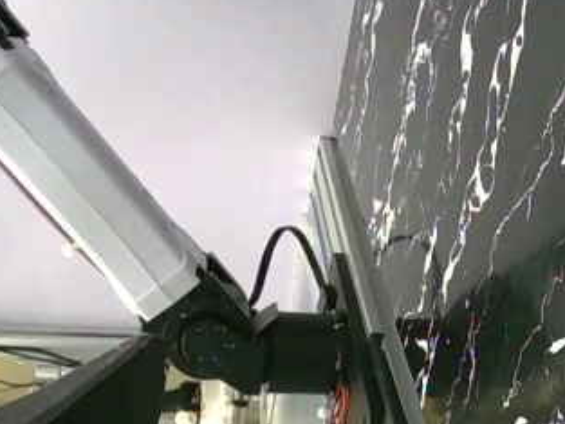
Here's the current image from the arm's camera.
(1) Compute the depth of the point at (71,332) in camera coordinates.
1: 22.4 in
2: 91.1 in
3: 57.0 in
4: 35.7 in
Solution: 4
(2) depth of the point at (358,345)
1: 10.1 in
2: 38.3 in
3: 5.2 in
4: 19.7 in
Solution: 4
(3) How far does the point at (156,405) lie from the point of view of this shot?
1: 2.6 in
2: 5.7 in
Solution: 2
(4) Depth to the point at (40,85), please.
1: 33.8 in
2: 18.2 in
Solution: 2
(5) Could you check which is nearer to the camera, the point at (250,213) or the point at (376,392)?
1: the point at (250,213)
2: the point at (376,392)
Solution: 2
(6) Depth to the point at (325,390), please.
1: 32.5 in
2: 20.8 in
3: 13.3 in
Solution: 2
